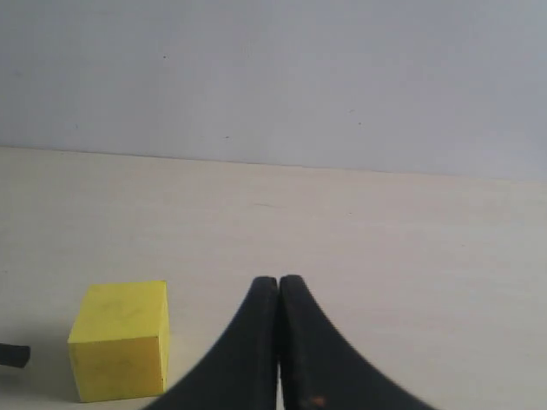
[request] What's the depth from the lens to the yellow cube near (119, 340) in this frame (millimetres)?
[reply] 281 mm
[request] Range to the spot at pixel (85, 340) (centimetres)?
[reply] 27.7 cm
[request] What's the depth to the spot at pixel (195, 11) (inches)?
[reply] 22.9 in
